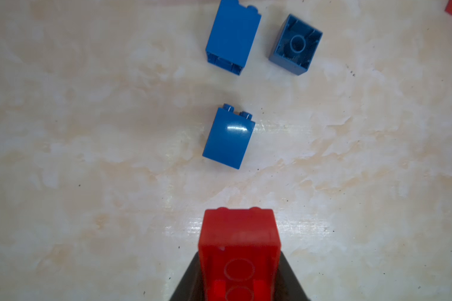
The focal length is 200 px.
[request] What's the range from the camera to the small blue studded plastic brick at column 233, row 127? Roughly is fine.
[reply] Around 15 cm
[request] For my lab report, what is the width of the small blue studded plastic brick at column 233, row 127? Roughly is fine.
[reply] Around 3 cm
